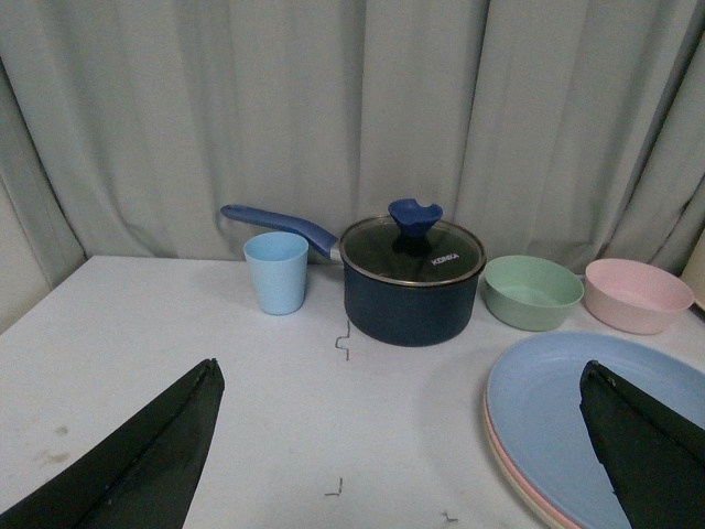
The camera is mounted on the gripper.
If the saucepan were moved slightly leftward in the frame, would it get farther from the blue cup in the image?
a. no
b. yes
a.

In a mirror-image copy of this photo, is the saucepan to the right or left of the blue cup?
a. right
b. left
b.

